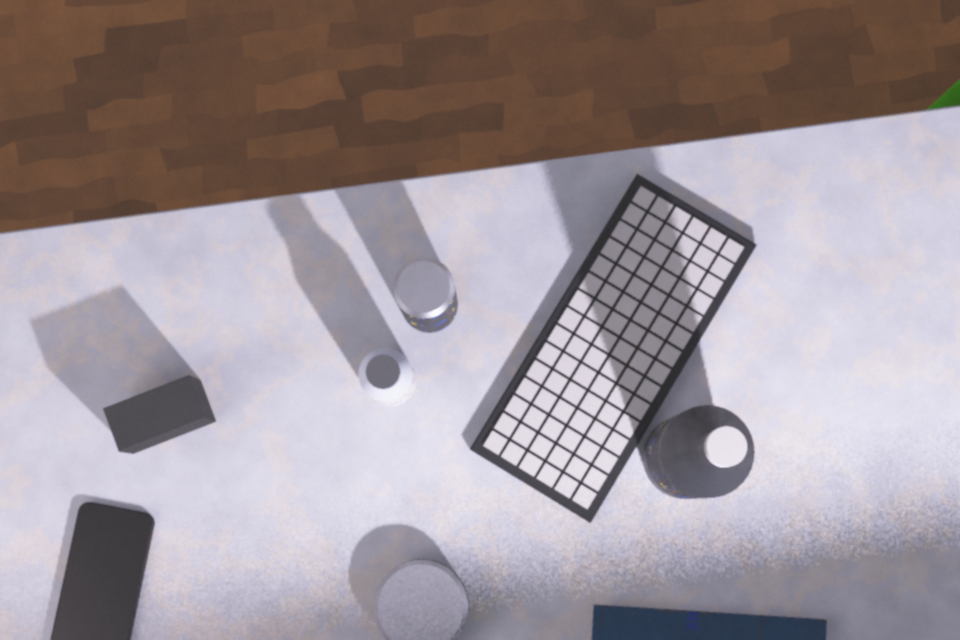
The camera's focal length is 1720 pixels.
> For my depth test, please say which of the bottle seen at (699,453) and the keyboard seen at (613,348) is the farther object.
keyboard
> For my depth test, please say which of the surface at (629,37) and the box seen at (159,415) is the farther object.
surface at (629,37)
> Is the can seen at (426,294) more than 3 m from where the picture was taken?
No.
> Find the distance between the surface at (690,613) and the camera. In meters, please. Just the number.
1.56
